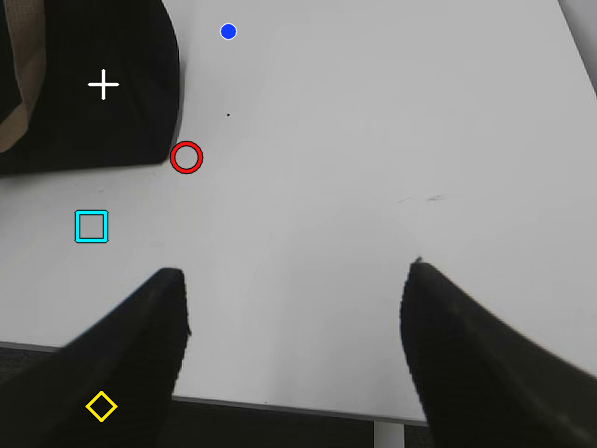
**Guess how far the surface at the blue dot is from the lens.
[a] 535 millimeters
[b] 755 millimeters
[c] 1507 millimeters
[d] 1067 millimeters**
a

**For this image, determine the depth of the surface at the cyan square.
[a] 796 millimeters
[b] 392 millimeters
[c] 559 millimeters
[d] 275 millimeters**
b

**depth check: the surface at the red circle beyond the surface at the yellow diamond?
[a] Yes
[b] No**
a

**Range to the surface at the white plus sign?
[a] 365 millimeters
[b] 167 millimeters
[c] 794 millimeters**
a

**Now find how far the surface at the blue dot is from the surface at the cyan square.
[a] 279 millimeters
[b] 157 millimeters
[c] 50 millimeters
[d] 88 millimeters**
a

